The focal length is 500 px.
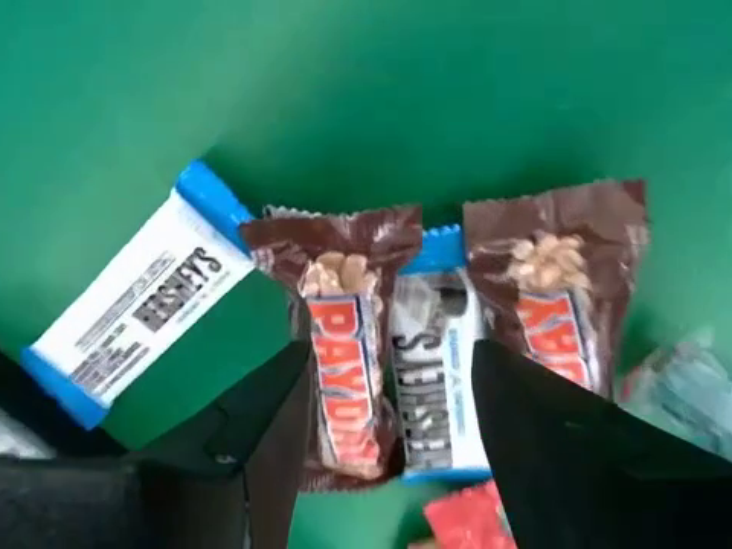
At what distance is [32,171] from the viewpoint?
133mm

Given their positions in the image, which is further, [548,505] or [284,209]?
[284,209]

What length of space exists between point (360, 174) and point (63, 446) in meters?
0.12

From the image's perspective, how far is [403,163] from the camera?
136mm

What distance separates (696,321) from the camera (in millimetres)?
159

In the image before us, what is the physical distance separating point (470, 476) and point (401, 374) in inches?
2.00

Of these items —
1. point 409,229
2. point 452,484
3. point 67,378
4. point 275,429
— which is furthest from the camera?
point 452,484

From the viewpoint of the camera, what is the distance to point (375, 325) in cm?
12.4

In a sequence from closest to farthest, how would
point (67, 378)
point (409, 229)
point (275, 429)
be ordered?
point (275, 429), point (409, 229), point (67, 378)

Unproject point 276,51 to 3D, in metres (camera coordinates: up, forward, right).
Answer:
(0.057, 0.124, -0.023)

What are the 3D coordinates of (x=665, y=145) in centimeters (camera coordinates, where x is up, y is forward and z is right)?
(3.4, 13.8, 8.0)

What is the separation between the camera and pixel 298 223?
0.384 ft

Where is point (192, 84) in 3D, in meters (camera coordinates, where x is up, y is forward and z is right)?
(0.050, 0.126, -0.045)

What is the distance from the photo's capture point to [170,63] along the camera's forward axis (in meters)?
0.12

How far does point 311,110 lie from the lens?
13.0 cm

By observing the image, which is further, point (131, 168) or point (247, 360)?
point (247, 360)

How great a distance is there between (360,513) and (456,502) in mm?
37

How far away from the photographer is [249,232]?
0.12 meters

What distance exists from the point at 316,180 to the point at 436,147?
0.03 metres

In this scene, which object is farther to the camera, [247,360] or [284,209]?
[247,360]

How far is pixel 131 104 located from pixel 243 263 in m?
0.05

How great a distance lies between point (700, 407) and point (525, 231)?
97mm

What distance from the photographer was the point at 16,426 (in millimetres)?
140
